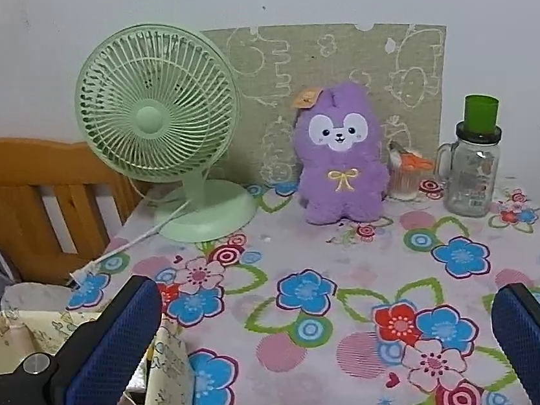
Query: To get the green cup sliding toward the green desk fan, which side of it do I hit, right or left, camera view?
A) right
B) left
Result: A)
Query: If the robot shifts sideways to the camera's right, does it go away from or toward the green desk fan?
A) toward
B) away from
Result: B)
